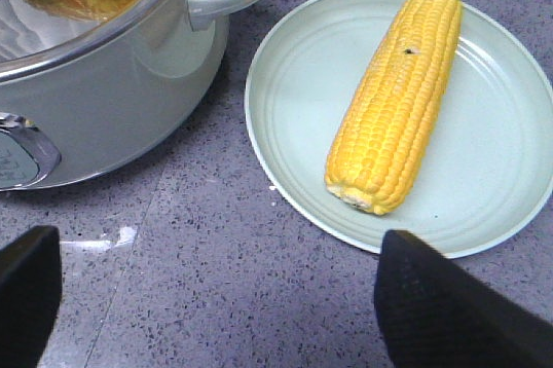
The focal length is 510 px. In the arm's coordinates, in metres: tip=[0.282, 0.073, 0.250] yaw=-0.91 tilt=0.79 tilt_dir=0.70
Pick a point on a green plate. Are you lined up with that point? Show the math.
Green plate: at (485, 177)
Going straight down, the gripper lands at: (230, 326)
Gap right in the image ~ 0.158 m
Gap up in the image ~ 0.090 m
Image right, in the arm's axes = (cos(yaw), sin(yaw)) = (cos(-0.91), sin(-0.91)) = (0.614, -0.790)
Image up, in the arm's axes = (-sin(yaw), cos(yaw)) = (0.790, 0.614)
Move = gap right * image right + gap up * image up = 0.158 * (0.614, -0.790) + 0.090 * (0.790, 0.614) = (0.168, -0.070) m
Target = tip + move = (0.282, 0.073) + (0.168, -0.070) = (0.450, 0.003) m
Distance to move = sqrt(0.168**2 + (-0.070)**2) = 0.182 m
Lined up (within 0.02 m)? 0.182 >= 0.02, so no
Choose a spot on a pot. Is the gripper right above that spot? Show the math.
Pot: at (26, 89)
Going straight down, the gripper lands at: (230, 326)
Gap right in the image ~ -0.089 m
Gap up in the image ~ 0.088 m
Image right, in the arm's axes = (cos(yaw), sin(yaw)) = (cos(-0.91), sin(-0.91)) = (0.614, -0.790)
Image up, in the arm's axes = (-sin(yaw), cos(yaw)) = (0.790, 0.614)
Move = gap right * image right + gap up * image up = -0.089 * (0.614, -0.790) + 0.088 * (0.790, 0.614) = (0.015, 0.124) m
Target = tip + move = (0.282, 0.073) + (0.015, 0.124) = (0.297, 0.197) m
Distance to move = sqrt(0.015**2 + 0.124**2) = 0.125 m
Lined up (within 0.02 m)? 0.125 >= 0.02, so no
